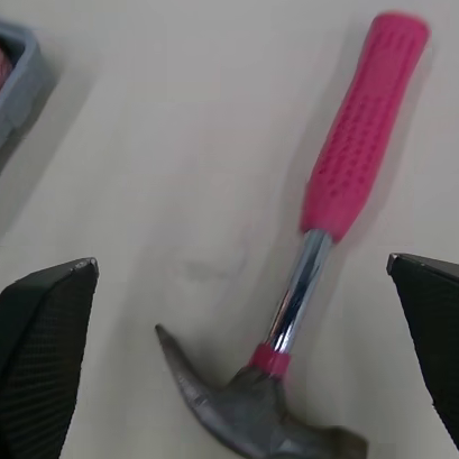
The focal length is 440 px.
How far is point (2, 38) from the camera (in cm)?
20.0
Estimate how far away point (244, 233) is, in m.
0.165
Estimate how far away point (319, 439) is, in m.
0.123
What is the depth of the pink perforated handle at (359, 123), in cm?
16.0
